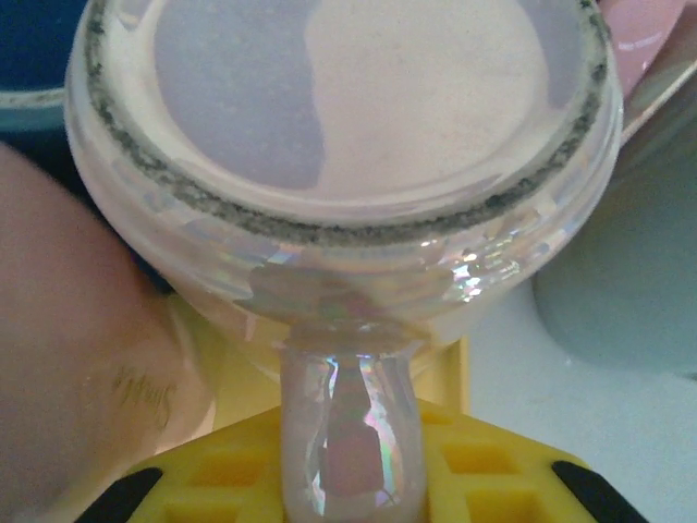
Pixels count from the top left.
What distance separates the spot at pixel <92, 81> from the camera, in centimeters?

6.2 centimeters or so.

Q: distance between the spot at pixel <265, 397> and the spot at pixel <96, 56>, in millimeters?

It comes to 119 millimeters.

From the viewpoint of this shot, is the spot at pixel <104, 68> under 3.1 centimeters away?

no

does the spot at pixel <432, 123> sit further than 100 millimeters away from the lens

no

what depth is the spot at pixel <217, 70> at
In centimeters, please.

Maybe 6.4 centimeters.

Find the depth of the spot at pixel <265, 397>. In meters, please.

I'd say 0.153 meters.

